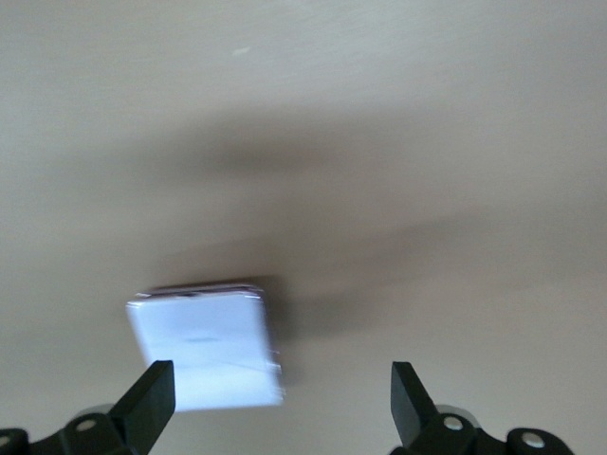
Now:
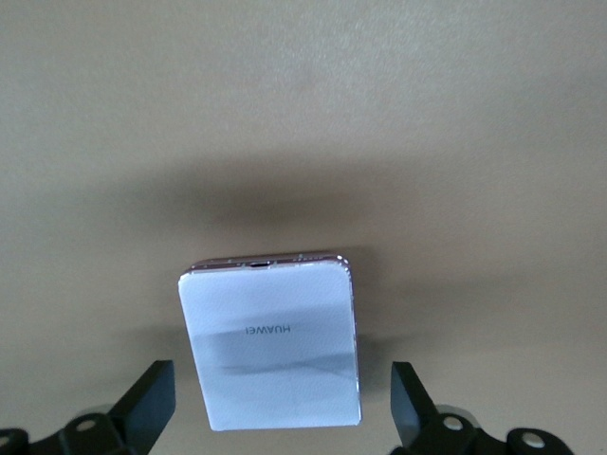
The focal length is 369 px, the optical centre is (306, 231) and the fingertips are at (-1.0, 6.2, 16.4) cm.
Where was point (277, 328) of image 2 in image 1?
[206, 339]
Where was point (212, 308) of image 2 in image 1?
[158, 326]
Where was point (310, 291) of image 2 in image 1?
[227, 313]
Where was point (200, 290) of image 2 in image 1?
[147, 313]
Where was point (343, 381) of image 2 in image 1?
[258, 373]
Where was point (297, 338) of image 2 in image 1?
[221, 346]
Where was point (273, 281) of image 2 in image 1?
[200, 306]
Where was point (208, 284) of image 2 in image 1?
[153, 310]
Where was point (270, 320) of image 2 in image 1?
[200, 334]
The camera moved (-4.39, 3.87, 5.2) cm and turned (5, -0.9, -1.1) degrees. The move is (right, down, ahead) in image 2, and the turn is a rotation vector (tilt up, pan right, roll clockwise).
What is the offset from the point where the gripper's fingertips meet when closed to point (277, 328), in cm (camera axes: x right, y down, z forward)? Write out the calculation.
Same point in image 1: (206, 339)
Lens distortion: small
With the camera's turn undone = (206, 339) rotated by (-5, 0.9, 1.1) degrees = (207, 372)
Parallax in x = 207 − 277 = -70 px
Pixels from centre = 207 − 306 = -99 px
Depth = (focal length × move right − pixels from centre × move ahead) / parallax = (369 × (-4.39) − (-99) × 5.2) / (-70) = (-1619.91 − (-514.8)) / (-70) = -1105.11 / (-70) = 15.8 cm
Right of the camera = (x − centre x) × depth / focal length = (277 − 306) × 15.8 / 369 = -1.2 cm
Down from the camera = (y − centre y) × depth / focal length = (328 − 231) × 15.8 / 369 = 4.2 cm
Offset = (right, down, depth) − fingertips = (-1.2, 4.2, 15.8) − (-1.0, 6.2, 16.4) = (-0.2, -2.0, -0.6) cm
Between the fingers? no
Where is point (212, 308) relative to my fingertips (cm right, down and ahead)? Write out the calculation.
Same point in image 1: (158, 326)
Lens distortion: small
With the camera's turn undone = (158, 326) rotated by (-5, 0.9, 1.1) degrees = (159, 358)
Parallax in x = 159 − 212 = -53 px
Pixels from centre = 159 − 306 = -147 px
Depth = (focal length × move right − pixels from centre × move ahead) / parallax = (369 × (-4.39) − (-147) × 5.2) / (-53) = (-1619.91 − (-764.4)) / (-53) = -855.51 / (-53) = 16.1 cm
Right of the camera = (x − centre x) × depth / focal length = (212 − 306) × 16.1 / 369 = -4.1 cm
Down from the camera = (y − centre y) × depth / focal length = (308 − 231) × 16.1 / 369 = 3.4 cm
Offset = (right, down, depth) − fingertips = (-4.1, 3.4, 16.1) − (-1.0, 6.2, 16.4) = (-3.1, -2.8, -0.3) cm
Between the fingers? no
